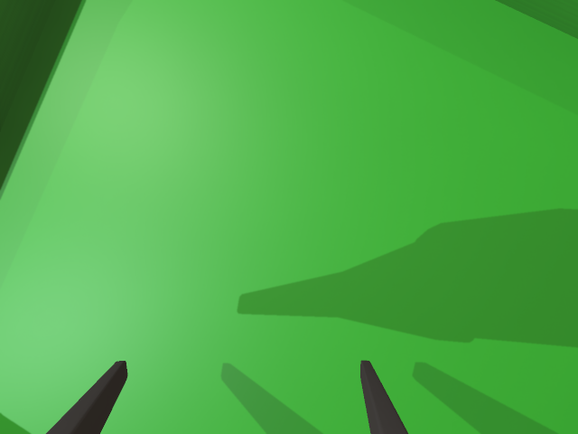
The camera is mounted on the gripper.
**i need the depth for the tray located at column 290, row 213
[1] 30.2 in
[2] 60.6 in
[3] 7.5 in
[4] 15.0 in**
[3]

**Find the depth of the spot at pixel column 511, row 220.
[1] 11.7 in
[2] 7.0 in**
[2]

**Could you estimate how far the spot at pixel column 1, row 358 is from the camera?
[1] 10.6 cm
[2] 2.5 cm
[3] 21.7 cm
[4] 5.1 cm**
[3]

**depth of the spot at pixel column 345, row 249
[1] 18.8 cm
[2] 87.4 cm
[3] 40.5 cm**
[1]

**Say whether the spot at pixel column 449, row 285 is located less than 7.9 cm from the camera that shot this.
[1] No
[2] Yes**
[1]

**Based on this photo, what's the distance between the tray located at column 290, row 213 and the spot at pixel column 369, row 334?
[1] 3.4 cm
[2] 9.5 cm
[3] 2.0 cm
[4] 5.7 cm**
[4]

